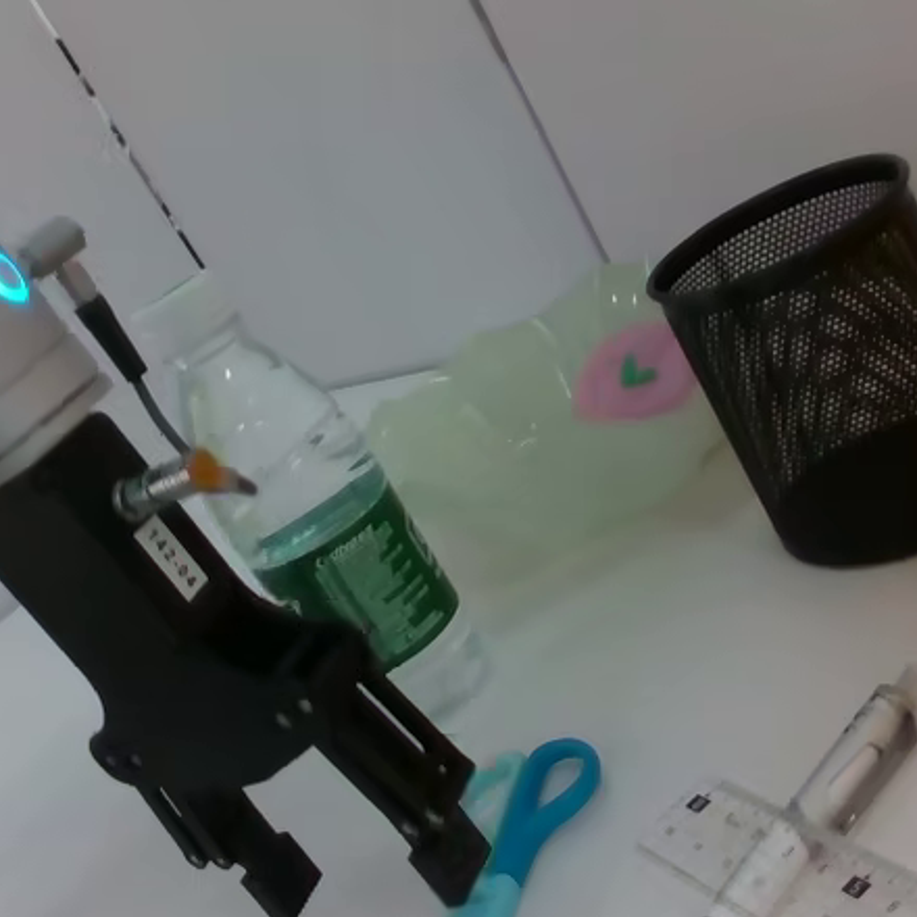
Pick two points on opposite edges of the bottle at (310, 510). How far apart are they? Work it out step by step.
Physical span ~ 17.4 cm
Opposite edges: (170, 292), (442, 714)
Span in the image = sqrt((442 - 170)**2 + (714 - 292)**2) = 502 px
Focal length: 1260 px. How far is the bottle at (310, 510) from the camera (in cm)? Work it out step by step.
Depth = focal length * physical span / span in the image = 1260 * 17.4 / 502 = 43.7 cm
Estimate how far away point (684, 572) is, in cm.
45.1
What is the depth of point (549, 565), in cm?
51.4
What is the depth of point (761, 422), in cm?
38.9
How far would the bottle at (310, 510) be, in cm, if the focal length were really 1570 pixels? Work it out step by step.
Depth = focal length * physical span / span in the image = 1570 * 17.4 / 502 = 54.4 cm
